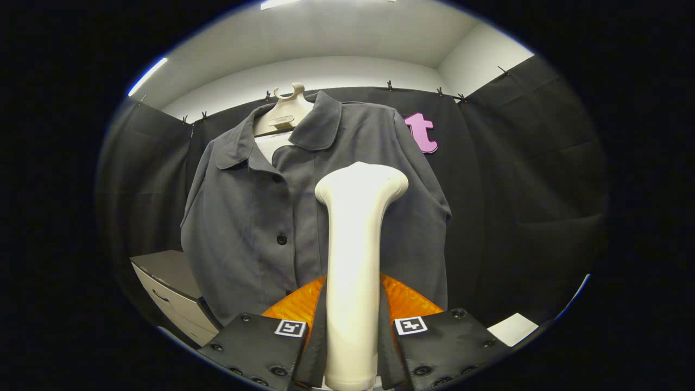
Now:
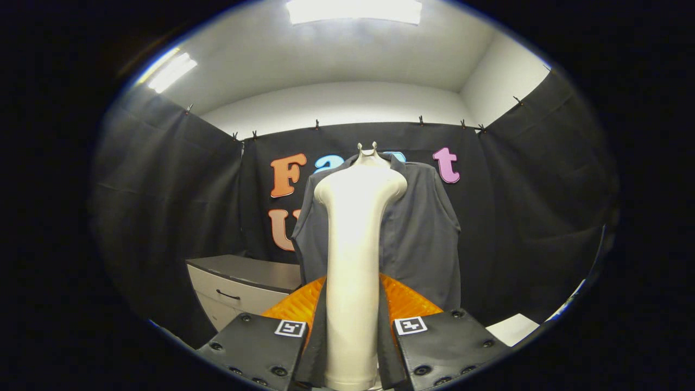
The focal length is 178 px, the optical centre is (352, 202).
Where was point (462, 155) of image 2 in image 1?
[439, 123]
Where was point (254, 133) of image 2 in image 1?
[203, 114]
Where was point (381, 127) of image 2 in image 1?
[342, 93]
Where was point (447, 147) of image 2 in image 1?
[420, 113]
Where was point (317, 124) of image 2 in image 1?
[268, 95]
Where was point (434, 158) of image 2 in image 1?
[405, 124]
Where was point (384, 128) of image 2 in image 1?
[345, 94]
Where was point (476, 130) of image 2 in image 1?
[456, 99]
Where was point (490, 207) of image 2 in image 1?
[476, 184]
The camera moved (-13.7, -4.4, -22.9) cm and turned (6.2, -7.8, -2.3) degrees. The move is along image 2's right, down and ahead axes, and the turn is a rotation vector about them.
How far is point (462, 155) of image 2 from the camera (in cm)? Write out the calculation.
In image 1: (439, 123)
Lens distortion: too large to triangulate
Depth ≈ 113.9 cm
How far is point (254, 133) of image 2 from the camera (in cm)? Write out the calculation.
In image 1: (203, 114)
Lens distortion: too large to triangulate
Depth ≈ 136.2 cm
